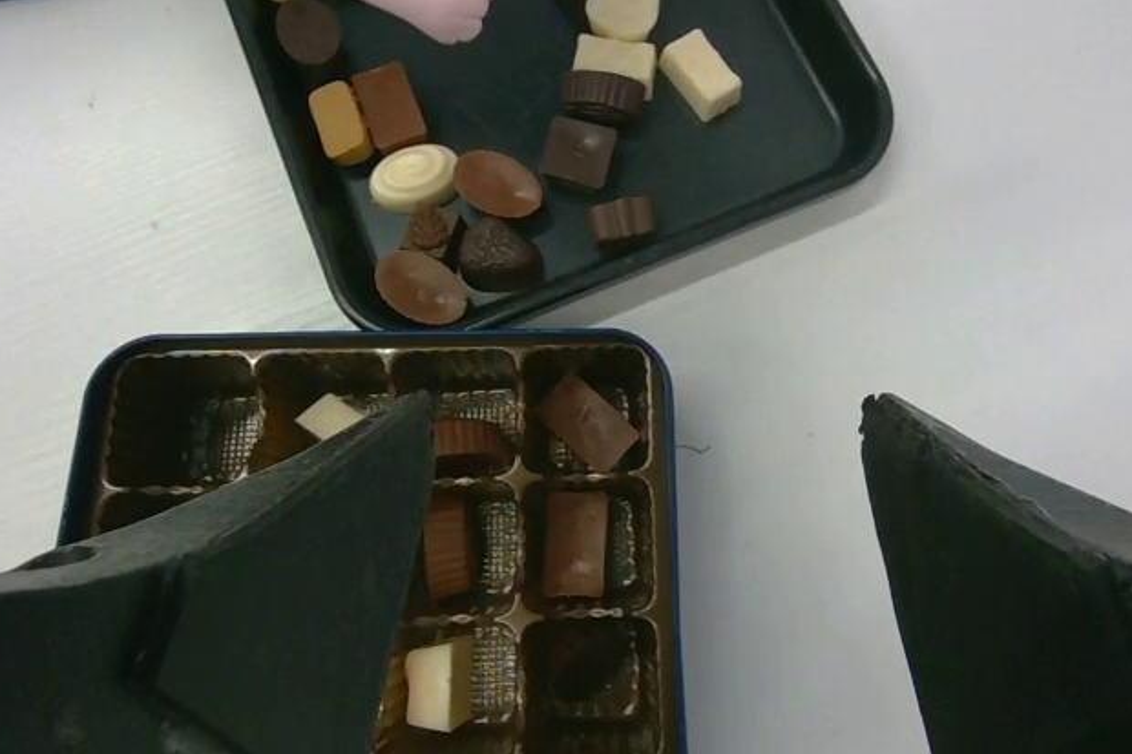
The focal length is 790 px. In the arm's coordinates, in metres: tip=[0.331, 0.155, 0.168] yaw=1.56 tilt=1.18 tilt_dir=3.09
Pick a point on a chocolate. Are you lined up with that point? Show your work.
Chocolate: pixel (493, 179)
Where the gripper would land if it went straight down: (615, 471)
Error right in the picture ≈ -0.048 m
Error up in the picture ≈ 0.116 m
Picture right, in the arm's axes = (cos(yaw), sin(yaw)) = (cos(1.56), sin(1.56)) = (0.011, 1.000)
Picture up, in the arm's axes = (-sin(yaw), cos(yaw)) = (-1.000, 0.011)
Move = error right · picture right + error up · picture up = -0.048 · (0.011, 1.000) + 0.116 · (-1.000, 0.011) = (-0.117, -0.047) m
New position = tip + move = (0.331, 0.155) + (-0.117, -0.047) = (0.214, 0.108) m
Length of the move = √((-0.117)² + (-0.047)²) = 0.126 m
Lined up (within 0.02 m)? 0.126 ≥ 0.02, so no
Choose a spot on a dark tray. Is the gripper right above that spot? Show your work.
Dark tray: pixel (723, 170)
Where the gripper would land if it went straight down: (615, 471)
Error right in the picture ≈ 0.048 m
Error up in the picture ≈ 0.133 m
Picture right, in the arm's axes = (cos(yaw), sin(yaw)) = (cos(1.56), sin(1.56)) = (0.011, 1.000)
Picture up, in the arm's axes = (-sin(yaw), cos(yaw)) = (-1.000, 0.011)
Move = error right · picture right + error up · picture up = 0.048 · (0.011, 1.000) + 0.133 · (-1.000, 0.011) = (-0.132, 0.049) m
New position = tip + move = (0.331, 0.155) + (-0.132, 0.049) = (0.199, 0.204) m
Length of the move = √((-0.132)² + 0.049²) = 0.141 m
Lined up (within 0.02 m)? 0.141 ≥ 0.02, so no
